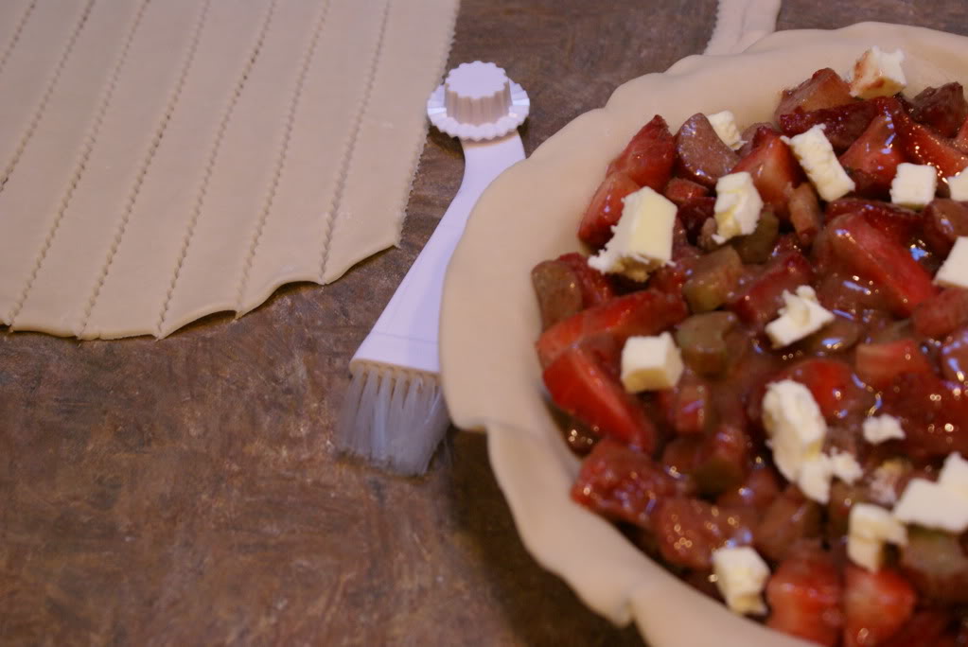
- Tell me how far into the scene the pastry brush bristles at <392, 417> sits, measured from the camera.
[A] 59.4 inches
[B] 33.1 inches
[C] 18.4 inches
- C
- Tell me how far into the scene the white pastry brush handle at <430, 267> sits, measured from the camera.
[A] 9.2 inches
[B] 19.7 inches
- B
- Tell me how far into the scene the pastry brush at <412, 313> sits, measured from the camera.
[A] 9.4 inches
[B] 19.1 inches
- B
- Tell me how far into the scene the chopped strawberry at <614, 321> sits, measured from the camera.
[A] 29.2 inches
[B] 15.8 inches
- B
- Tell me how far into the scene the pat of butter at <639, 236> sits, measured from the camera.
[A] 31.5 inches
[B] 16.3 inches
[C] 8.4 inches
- B
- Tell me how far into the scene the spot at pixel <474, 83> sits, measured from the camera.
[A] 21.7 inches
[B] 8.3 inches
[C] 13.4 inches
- A
